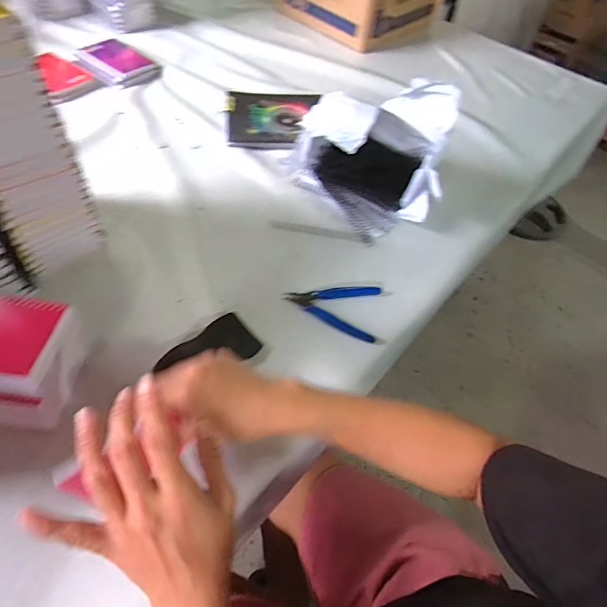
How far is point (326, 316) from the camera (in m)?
0.533
